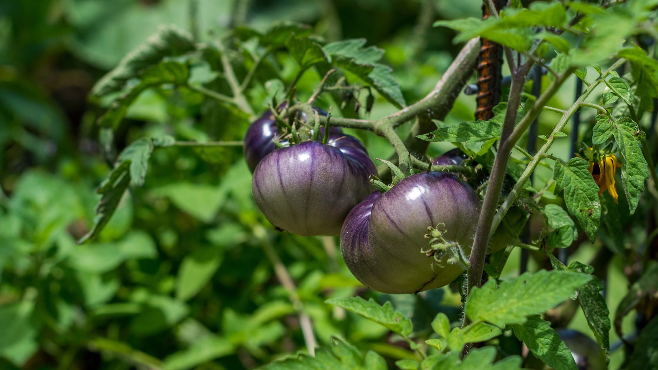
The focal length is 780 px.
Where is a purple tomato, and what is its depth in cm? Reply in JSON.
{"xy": [404, 230], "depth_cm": 40.8}
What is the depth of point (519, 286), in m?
0.372
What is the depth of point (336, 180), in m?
0.456
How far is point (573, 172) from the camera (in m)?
0.416
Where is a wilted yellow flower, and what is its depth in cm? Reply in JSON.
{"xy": [605, 174], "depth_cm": 46.0}
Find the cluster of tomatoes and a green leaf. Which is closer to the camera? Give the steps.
Cluster of tomatoes: at (362, 211), depth ≈ 44.1 cm
Green leaf: at (521, 296), depth ≈ 37.2 cm
Comparison: 37.2 < 44.1
Answer: green leaf
